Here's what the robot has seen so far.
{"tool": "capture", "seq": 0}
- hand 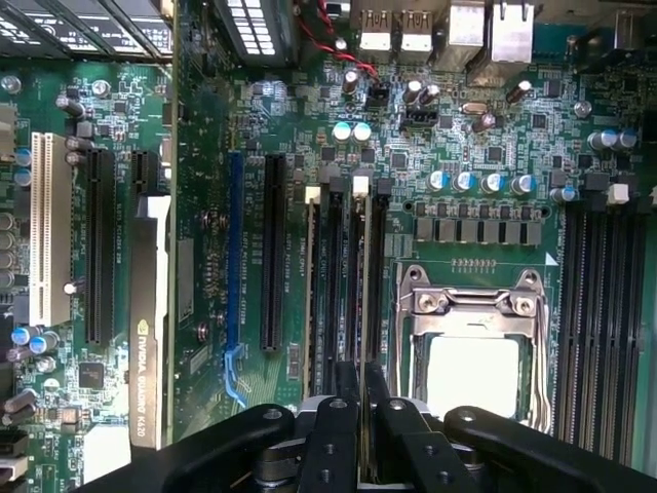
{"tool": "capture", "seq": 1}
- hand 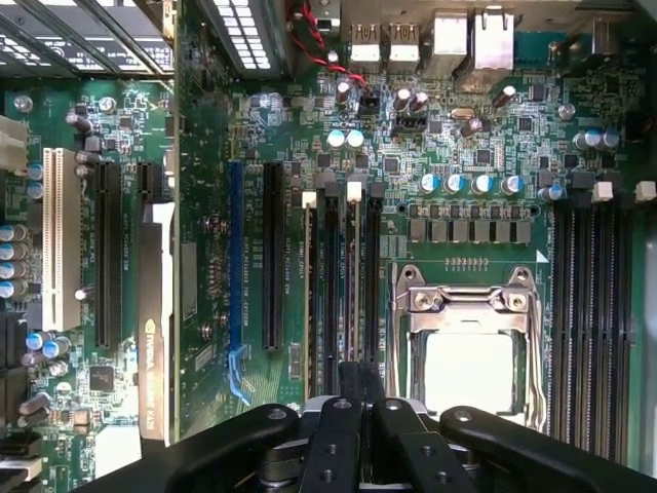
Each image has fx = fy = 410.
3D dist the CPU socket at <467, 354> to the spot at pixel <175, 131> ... 16 centimeters
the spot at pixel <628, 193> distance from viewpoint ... 19 centimeters
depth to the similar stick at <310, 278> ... 19 centimeters
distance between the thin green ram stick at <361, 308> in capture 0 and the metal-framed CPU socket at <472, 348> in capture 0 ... 6 centimeters
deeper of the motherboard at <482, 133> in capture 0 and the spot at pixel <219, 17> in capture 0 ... the motherboard at <482, 133> in capture 0
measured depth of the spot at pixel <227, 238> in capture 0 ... 18 centimeters
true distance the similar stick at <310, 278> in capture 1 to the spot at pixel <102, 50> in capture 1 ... 14 centimeters
